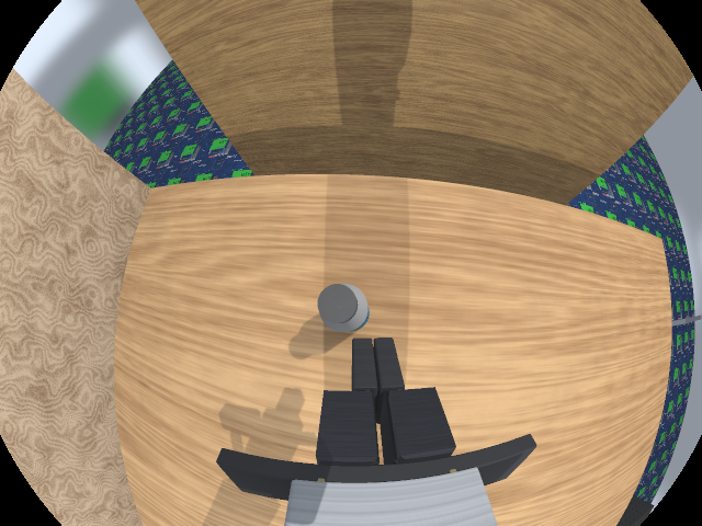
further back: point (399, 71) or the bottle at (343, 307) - point (399, 71)
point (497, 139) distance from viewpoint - 22 inches
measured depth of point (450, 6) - 9 inches
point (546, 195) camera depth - 28 inches
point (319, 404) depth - 11 inches
